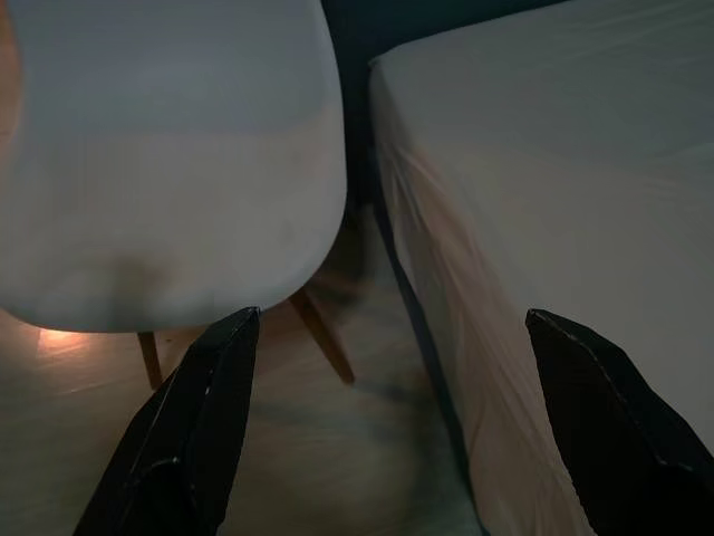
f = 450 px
**how far away is pixel x=314, y=451 from the camera in this shot**
81.2 cm

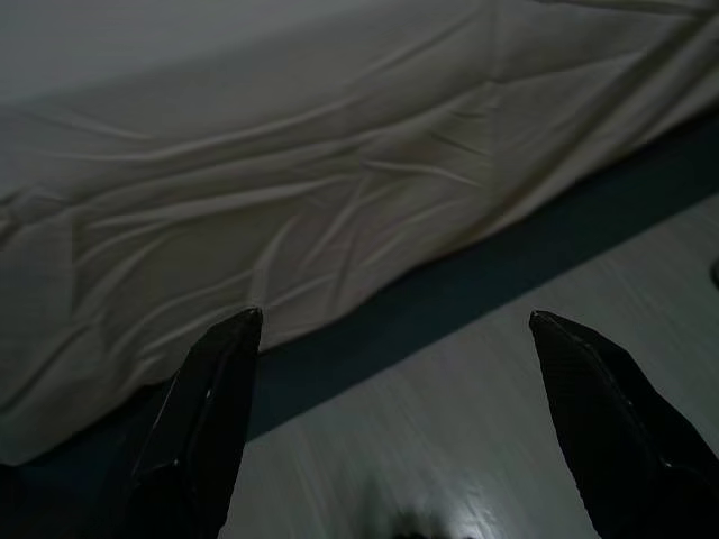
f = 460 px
**how far away is pixel x=53, y=275 from the camera in this shot**
23.3 cm

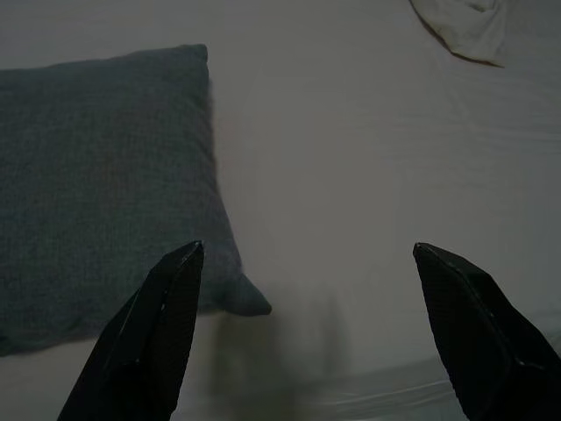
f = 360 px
**how far away is pixel x=179, y=350 from the camera in this shot**
8.6 cm

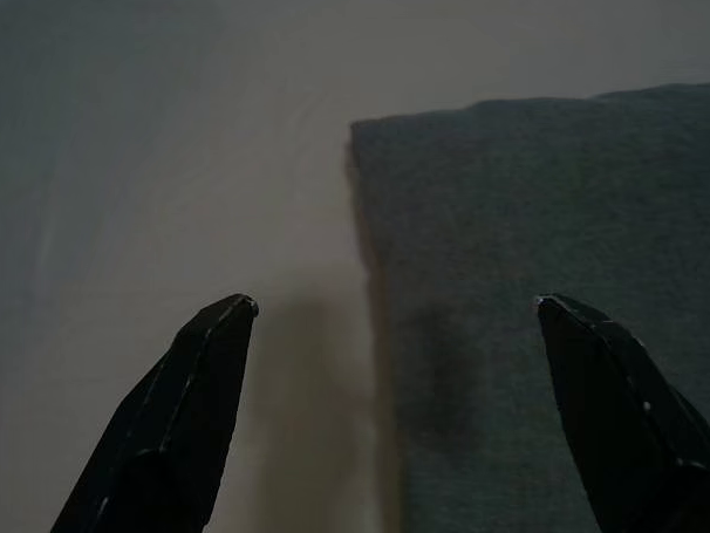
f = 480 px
**how far away is pixel x=450, y=315 from the camera in this shot**
18.8 cm

